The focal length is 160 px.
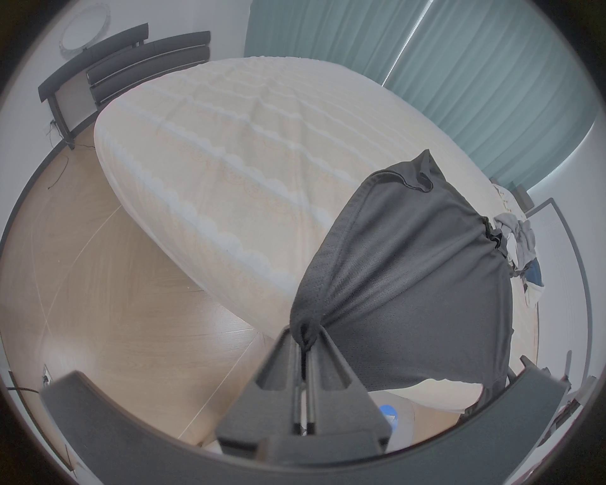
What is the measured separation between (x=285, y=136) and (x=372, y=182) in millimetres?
134

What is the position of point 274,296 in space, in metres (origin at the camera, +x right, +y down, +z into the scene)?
(-0.023, 0.044, 0.130)

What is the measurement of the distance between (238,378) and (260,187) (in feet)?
1.82

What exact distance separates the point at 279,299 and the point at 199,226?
9.5 centimetres

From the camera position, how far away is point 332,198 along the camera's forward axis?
6.92 inches

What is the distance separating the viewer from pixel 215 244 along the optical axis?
129 millimetres

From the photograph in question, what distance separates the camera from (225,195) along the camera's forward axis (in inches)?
5.68

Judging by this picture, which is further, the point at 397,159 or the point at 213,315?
the point at 213,315

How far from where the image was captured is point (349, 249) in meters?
0.14

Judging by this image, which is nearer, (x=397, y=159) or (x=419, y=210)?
(x=419, y=210)

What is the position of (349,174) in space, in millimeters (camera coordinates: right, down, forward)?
(63, -90, 203)

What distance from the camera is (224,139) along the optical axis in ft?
0.56

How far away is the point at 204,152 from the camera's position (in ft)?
0.52

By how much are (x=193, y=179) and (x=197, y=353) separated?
518mm

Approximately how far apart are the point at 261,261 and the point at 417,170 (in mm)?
294

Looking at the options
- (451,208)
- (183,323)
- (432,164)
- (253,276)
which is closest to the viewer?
(253,276)

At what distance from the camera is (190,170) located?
0.14 m

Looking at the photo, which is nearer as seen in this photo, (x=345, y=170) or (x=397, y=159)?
(x=345, y=170)

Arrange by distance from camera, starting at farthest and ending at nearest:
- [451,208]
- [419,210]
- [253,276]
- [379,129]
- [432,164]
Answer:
[379,129]
[432,164]
[451,208]
[419,210]
[253,276]

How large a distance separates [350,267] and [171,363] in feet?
1.98

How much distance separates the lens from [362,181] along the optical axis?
0.20 m

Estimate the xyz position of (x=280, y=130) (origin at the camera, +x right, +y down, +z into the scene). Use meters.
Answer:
(-0.030, -0.160, 0.205)

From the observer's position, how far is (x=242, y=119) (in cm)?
19.6
